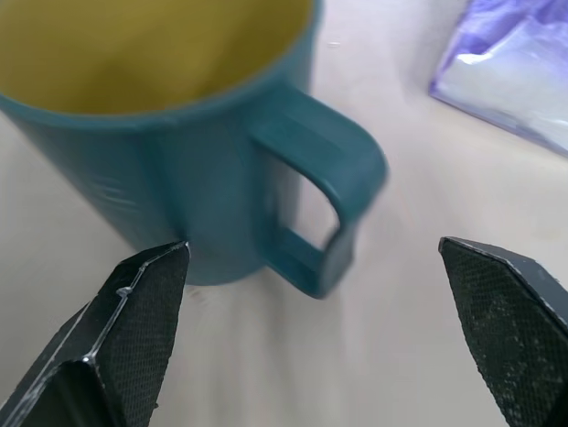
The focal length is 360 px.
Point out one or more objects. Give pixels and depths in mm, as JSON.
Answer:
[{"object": "purple tissue pack", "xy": [519, 67], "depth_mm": 165}]

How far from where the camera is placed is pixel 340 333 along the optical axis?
125mm

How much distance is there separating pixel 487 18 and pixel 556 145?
74 millimetres

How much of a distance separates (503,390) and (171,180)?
8.3 cm

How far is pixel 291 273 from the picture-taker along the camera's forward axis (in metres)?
0.129

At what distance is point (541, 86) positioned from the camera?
16.4cm

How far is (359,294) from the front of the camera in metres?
0.130

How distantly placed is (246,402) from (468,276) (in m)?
0.079

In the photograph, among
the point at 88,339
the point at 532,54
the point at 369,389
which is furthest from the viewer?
the point at 532,54

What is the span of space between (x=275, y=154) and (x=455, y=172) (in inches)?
4.45

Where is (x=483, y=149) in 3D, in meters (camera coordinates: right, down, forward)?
(0.091, -0.029, 0.166)

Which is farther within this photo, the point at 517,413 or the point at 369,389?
the point at 369,389

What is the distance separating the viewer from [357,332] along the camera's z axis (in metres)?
0.125

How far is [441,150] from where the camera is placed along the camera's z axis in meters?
0.166

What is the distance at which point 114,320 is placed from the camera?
61 mm

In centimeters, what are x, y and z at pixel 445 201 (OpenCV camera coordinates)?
(6.8, -0.5, 15.1)

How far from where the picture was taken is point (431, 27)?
20.1 cm

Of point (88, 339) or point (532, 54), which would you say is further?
point (532, 54)
